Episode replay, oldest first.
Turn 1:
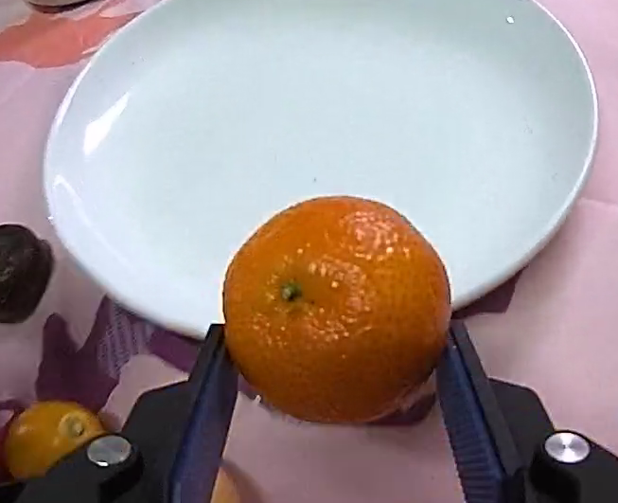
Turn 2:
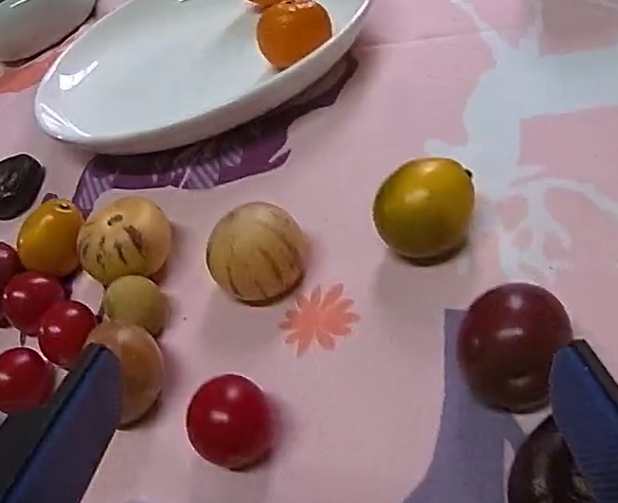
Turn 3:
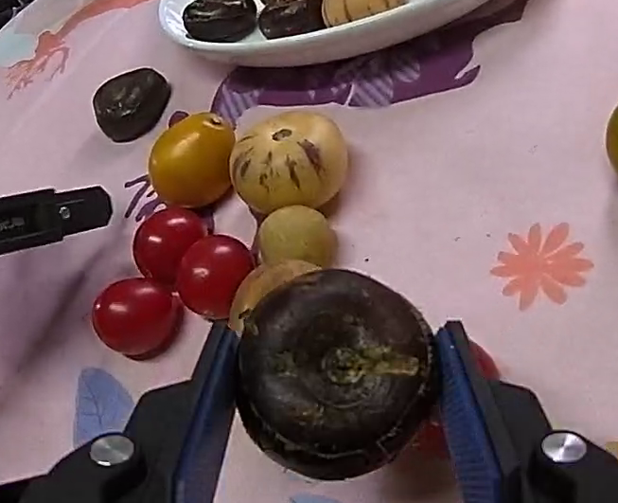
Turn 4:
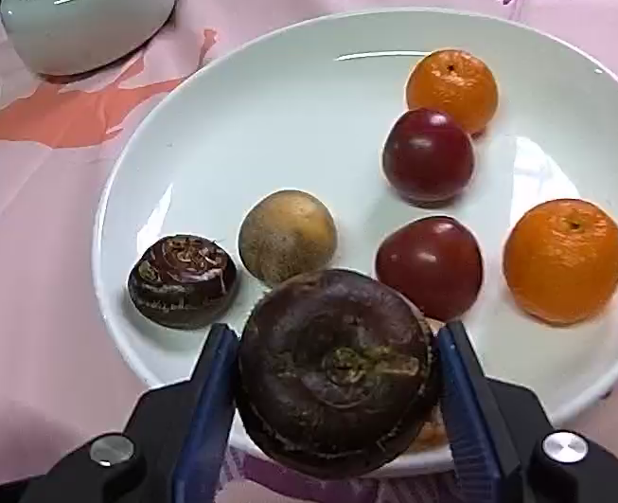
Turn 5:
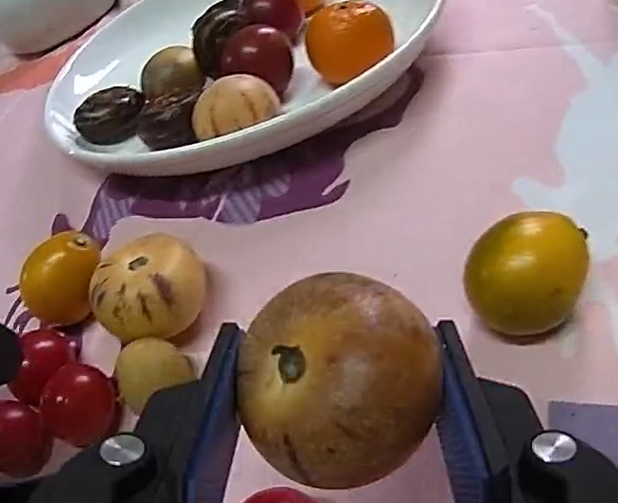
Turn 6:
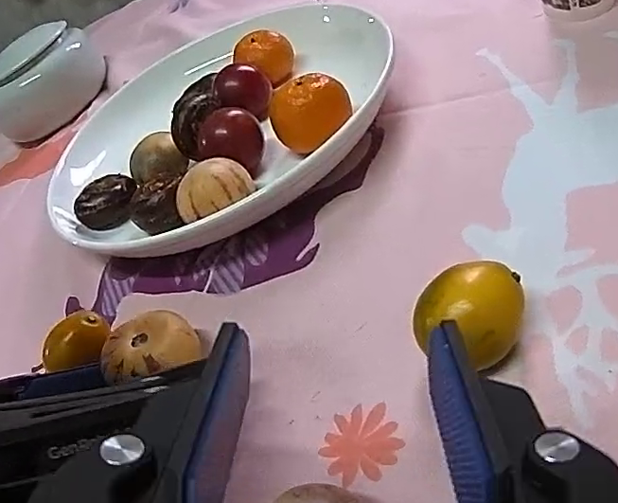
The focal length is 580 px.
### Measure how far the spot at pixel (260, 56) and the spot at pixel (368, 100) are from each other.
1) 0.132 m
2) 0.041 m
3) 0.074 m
1)

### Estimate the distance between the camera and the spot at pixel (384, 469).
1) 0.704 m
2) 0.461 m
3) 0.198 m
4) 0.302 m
3)

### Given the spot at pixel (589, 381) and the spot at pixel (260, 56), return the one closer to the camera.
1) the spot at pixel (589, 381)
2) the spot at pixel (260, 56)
1)

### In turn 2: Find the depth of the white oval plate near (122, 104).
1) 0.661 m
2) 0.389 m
2)

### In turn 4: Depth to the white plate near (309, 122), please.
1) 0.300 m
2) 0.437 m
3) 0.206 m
1)

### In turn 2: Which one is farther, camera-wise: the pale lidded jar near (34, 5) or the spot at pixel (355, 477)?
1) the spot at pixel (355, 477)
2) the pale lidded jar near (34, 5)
2)

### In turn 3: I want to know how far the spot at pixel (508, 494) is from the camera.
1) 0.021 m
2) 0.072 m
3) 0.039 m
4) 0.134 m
2)

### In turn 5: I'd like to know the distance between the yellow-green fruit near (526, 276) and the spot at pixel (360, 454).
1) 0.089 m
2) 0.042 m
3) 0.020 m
1)

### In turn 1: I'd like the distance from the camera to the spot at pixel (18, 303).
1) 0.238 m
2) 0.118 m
1)

